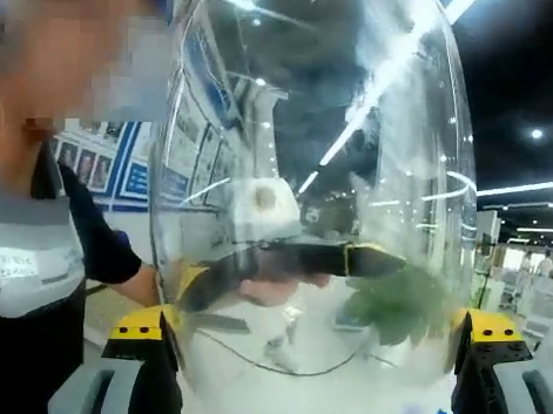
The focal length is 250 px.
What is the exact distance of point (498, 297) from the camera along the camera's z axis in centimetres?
279.2

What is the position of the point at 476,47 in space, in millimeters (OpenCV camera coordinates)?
(1646, -1370, 1271)

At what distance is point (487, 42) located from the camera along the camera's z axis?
1.14 metres

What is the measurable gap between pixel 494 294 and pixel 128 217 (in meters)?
5.23

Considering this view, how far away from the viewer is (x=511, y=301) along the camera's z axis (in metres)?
2.96

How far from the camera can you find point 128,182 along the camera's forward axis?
1893 millimetres

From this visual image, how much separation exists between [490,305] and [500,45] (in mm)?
3840

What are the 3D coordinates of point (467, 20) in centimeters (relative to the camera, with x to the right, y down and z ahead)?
(141.5, -145.7, 107.2)

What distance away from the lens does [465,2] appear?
2.664ft

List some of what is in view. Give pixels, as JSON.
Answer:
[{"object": "grey vest", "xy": [14, 242]}]

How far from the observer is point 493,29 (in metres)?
0.98

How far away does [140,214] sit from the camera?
7.256 feet

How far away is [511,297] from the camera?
3.00 meters
